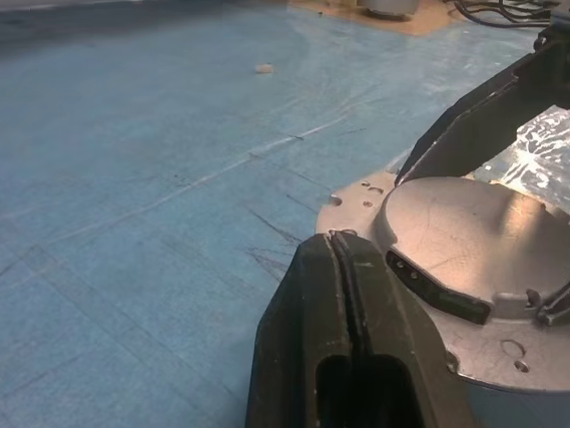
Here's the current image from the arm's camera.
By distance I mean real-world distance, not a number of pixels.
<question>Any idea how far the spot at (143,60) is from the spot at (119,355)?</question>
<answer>28.2 cm</answer>
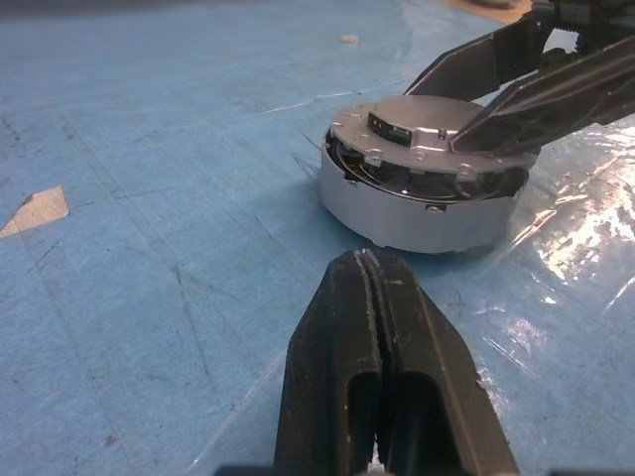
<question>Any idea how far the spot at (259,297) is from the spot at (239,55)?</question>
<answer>26.6 cm</answer>
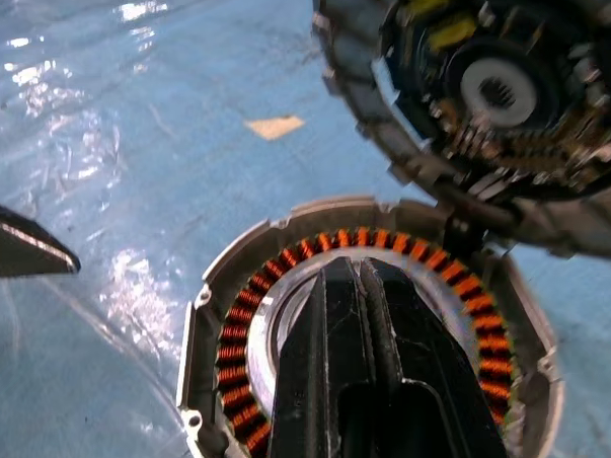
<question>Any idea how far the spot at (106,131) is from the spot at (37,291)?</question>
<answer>11.6 cm</answer>
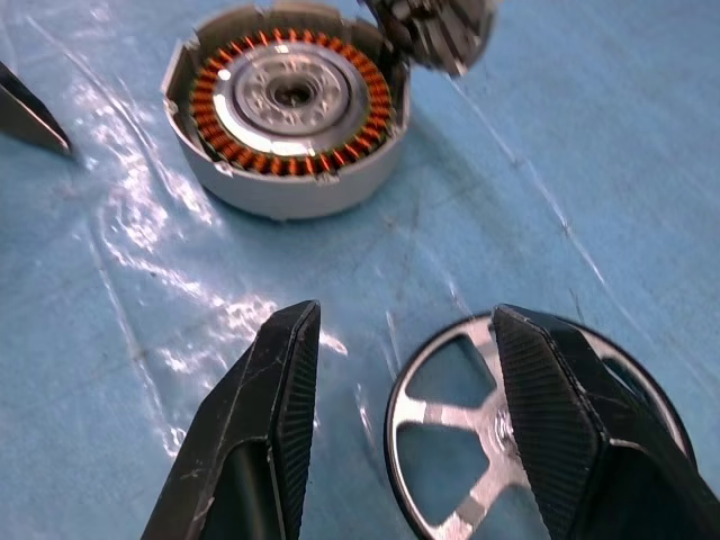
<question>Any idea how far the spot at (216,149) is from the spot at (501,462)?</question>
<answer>13.7 cm</answer>
